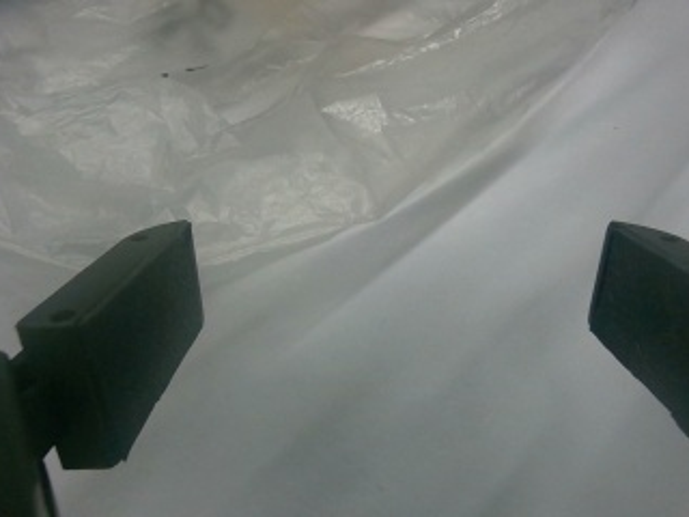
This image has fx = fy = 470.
What margin of depth does the surface at (11, 164) have over the surface at (52, 399), in centimeters? Digits only. 15.3
What margin of depth does the surface at (76, 87) have over the surface at (7, 147), in centimeters? Digits only. 3.6
What margin of depth does the surface at (225, 50) have over the surface at (87, 395), in centimeters? Digits only. 21.5
Is the surface at (108, 453) out past 15 cm from the camera? no
Estimate how far the surface at (11, 164) lies from the surface at (108, 453) in the physical scene. I need it in centimeters. Digits only. 20.2
How far does the surface at (7, 147) sit from the surface at (87, 395), in centimeters? Digits only. 21.6
